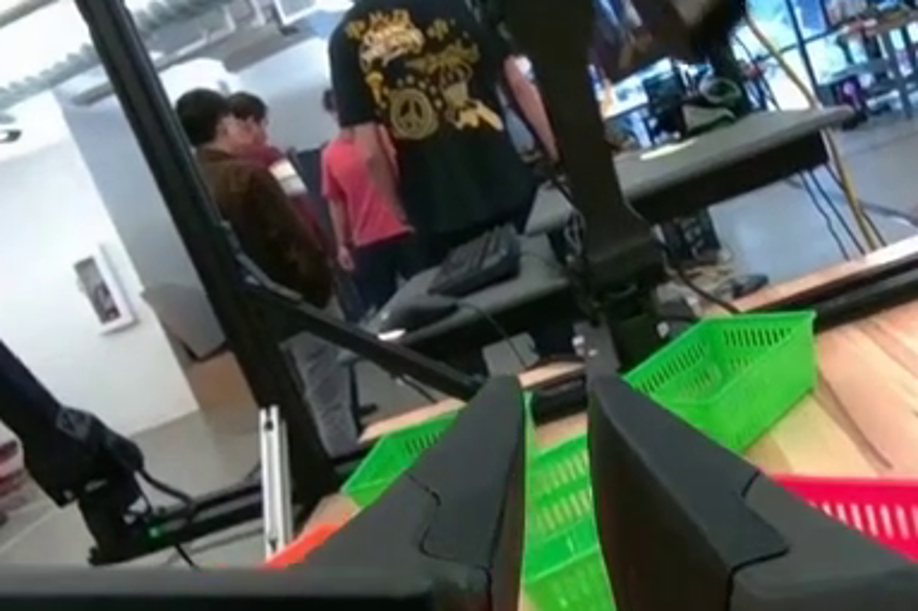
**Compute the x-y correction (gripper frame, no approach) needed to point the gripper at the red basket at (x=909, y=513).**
right by 182mm, down by 174mm

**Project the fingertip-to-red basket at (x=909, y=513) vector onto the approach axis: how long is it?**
200mm

